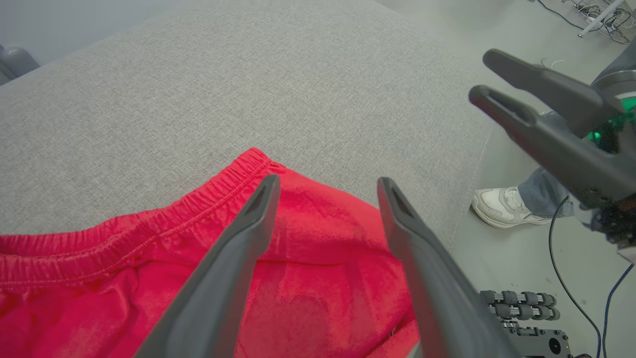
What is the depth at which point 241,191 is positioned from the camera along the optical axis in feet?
0.498

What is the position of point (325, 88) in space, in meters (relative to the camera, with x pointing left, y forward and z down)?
(-0.009, 0.273, -0.094)

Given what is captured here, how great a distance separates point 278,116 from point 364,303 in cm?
17.7

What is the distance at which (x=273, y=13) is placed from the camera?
1.101 ft

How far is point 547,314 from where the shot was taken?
1.052 ft

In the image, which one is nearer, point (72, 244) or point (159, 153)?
point (72, 244)

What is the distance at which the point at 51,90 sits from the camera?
0.223m

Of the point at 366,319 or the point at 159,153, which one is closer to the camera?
the point at 366,319

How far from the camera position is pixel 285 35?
31.2 cm

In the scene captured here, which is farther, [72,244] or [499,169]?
[499,169]

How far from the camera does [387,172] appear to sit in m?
0.238

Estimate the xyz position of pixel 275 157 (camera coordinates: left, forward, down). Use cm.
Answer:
(3.7, 21.6, -1.2)

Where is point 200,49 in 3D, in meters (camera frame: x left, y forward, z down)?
(0.134, 0.274, -0.141)

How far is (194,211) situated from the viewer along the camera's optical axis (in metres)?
0.142

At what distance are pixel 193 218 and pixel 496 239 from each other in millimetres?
649

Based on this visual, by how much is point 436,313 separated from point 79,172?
0.821 ft

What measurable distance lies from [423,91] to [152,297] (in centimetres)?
34.2

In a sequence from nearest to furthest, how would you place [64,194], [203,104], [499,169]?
[64,194], [203,104], [499,169]

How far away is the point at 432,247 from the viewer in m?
0.070

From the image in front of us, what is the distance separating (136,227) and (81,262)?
0.115 ft

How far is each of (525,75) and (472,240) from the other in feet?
1.730

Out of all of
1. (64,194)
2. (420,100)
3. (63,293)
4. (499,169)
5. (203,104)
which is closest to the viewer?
(63,293)

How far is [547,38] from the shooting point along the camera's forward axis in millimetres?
1208
